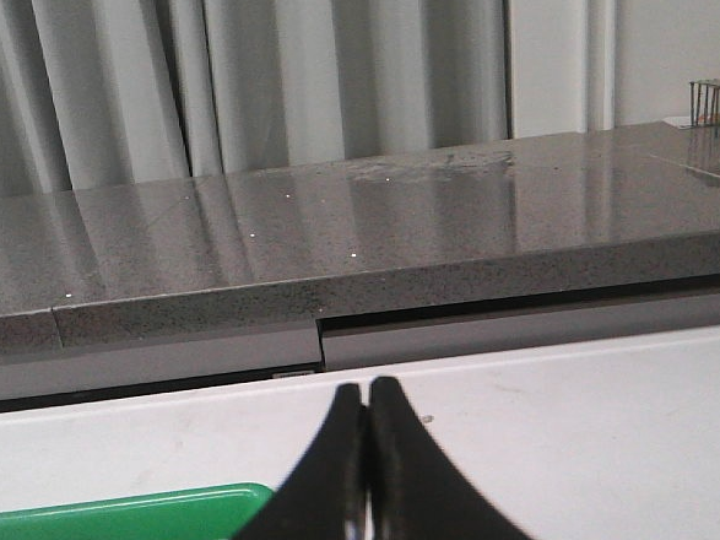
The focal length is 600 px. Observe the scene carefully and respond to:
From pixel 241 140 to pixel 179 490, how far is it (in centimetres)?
78.0

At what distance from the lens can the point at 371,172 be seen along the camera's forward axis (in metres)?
0.956

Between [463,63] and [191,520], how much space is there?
91.5cm

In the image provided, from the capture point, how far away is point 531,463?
16.42 inches

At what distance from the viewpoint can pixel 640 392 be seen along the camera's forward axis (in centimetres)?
47.9

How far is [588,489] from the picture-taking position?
0.389 metres

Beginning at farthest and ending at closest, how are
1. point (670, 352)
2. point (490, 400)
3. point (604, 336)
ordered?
point (604, 336) > point (670, 352) > point (490, 400)

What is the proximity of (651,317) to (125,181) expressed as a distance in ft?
3.105

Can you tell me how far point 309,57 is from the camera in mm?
1066

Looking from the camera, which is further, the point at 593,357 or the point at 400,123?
the point at 400,123

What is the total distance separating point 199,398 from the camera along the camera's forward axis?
0.550m

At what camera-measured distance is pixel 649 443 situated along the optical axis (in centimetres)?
42.2

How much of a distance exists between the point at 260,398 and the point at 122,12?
78.6cm

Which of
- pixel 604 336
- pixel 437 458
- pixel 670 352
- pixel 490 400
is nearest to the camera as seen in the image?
pixel 437 458

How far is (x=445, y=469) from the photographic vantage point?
0.082 meters

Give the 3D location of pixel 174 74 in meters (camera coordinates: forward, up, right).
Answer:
(1.075, 0.347, -0.329)

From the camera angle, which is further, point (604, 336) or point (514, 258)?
point (604, 336)

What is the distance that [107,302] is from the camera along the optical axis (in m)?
0.530

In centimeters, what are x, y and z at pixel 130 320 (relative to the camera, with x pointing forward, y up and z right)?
(53.4, -4.5, -20.1)

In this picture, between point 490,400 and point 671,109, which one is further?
point 671,109

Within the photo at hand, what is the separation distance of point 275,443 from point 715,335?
0.399 metres

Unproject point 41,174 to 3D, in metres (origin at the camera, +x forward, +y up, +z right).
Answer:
(1.110, 0.174, -0.581)

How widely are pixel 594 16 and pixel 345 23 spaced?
421mm
